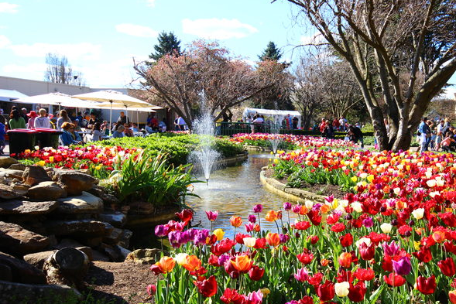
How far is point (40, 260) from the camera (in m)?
3.510
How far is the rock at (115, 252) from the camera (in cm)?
498.4
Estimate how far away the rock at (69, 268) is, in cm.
329.7
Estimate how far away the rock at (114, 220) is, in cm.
576.2
